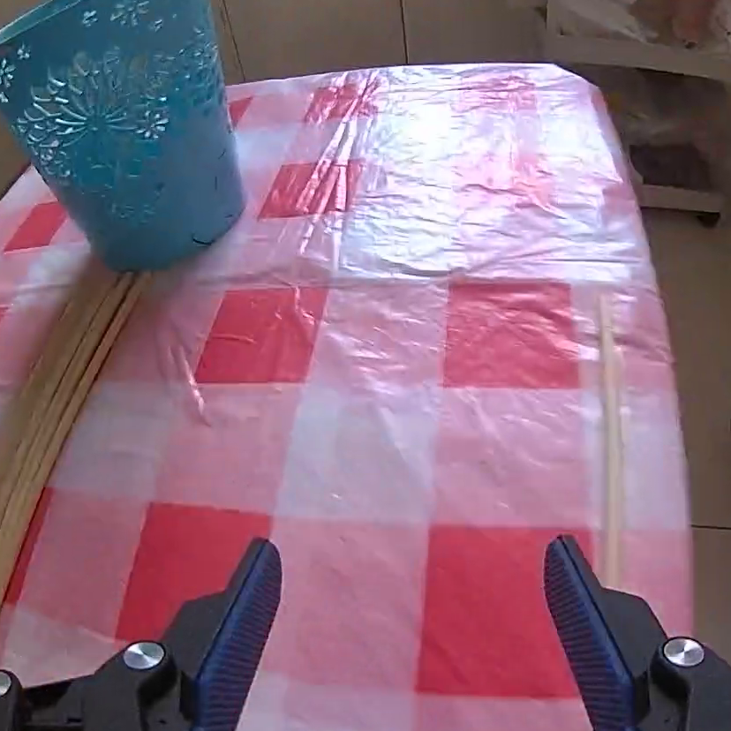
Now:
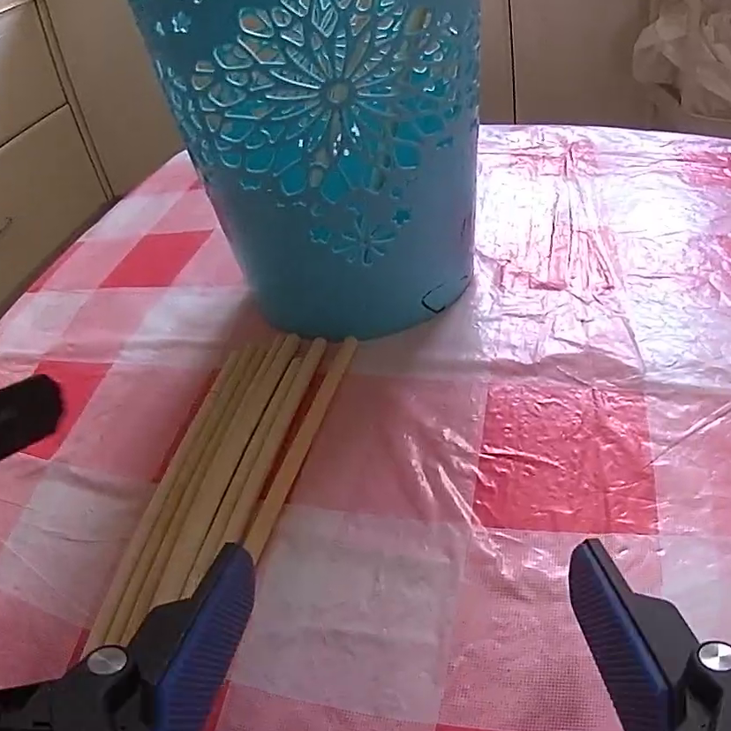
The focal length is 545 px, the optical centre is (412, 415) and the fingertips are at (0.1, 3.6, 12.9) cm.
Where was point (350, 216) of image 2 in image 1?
[124, 193]
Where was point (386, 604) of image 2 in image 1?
[136, 433]
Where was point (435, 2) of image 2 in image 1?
[148, 49]
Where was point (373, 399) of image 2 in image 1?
[152, 309]
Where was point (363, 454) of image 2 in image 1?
[139, 345]
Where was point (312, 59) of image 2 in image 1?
[76, 108]
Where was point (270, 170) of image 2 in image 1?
[71, 174]
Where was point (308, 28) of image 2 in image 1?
[69, 91]
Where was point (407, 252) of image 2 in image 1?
[172, 208]
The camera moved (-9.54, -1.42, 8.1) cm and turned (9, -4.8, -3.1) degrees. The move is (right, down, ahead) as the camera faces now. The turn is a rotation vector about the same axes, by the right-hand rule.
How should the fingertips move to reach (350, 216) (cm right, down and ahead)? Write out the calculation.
Same point in image 1: (124, 193)
Lens distortion: too large to triangulate
Depth by eye ≈ 16.7 cm
Right of the camera ≈ -2.0 cm
Down from the camera ≈ -6.4 cm
From the fingertips = (right, down, depth) - fingertips = (-2.0, -6.4, 16.7) - (0.1, 3.6, 12.9) = (-2.1, -10.0, 3.8) cm
If I closed now, would that point be between the fingertips? no
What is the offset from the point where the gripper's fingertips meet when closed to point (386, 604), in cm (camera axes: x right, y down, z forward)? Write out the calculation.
Same point in image 1: (136, 433)
Lens distortion: too large to triangulate
Depth by eye ≈ 13.9 cm
Right of the camera ≈ -0.7 cm
Down from the camera ≈ 5.0 cm
From the fingertips = (right, down, depth) - fingertips = (-0.7, 5.0, 13.9) - (0.1, 3.6, 12.9) = (-0.8, 1.4, 1.0) cm
If I closed now, would that point be between the fingertips? maybe
